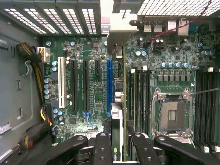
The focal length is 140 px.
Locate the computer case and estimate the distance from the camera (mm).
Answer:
(17, 103), 177 mm

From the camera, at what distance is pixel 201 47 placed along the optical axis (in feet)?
0.804

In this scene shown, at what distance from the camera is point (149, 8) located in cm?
18.1

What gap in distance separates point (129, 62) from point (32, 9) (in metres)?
0.158

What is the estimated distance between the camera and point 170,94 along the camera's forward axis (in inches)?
9.42

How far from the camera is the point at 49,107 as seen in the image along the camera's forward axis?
0.232 m

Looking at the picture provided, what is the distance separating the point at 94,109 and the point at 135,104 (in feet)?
0.243

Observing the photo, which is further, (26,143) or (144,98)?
(144,98)

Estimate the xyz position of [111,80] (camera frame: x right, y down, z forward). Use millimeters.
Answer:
(3, -7, 238)

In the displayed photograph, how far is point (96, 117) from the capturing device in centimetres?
24.2

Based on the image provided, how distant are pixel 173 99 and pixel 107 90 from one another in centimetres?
12.2

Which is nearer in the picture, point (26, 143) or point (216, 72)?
point (26, 143)

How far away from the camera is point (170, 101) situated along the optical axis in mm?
245

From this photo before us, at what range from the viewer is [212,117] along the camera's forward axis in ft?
0.819

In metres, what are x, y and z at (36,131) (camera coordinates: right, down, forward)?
(-0.096, 0.063, 0.177)

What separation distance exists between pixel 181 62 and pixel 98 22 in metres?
0.166

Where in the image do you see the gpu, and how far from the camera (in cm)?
(116, 120), 13.2 cm

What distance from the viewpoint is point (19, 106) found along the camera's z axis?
18.1 cm

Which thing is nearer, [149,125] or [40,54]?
[40,54]
